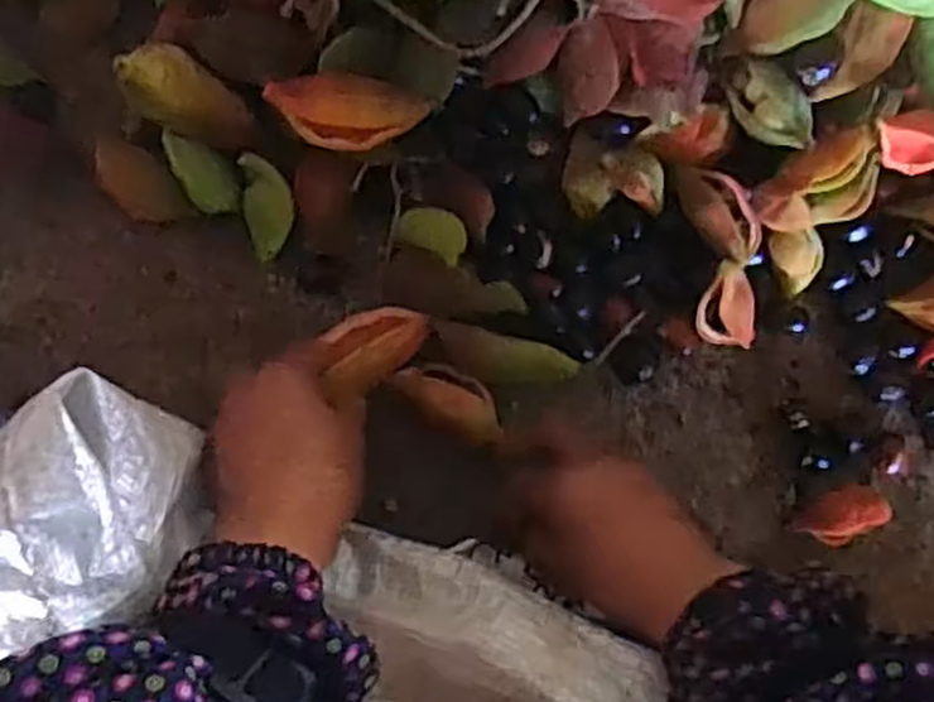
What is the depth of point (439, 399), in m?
0.487
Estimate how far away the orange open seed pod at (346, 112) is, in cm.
45.8
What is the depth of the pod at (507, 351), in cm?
49.1
